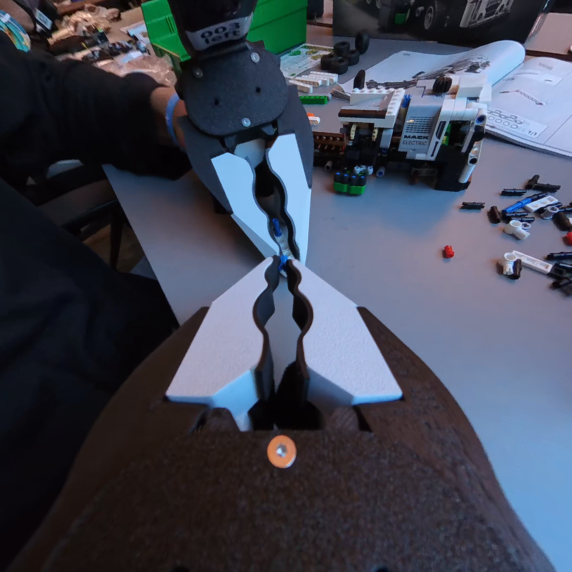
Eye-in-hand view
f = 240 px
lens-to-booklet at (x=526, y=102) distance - 27 cm
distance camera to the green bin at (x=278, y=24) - 48 cm
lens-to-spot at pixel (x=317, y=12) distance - 60 cm
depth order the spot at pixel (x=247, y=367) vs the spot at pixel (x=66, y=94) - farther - the spot at pixel (x=66, y=94)
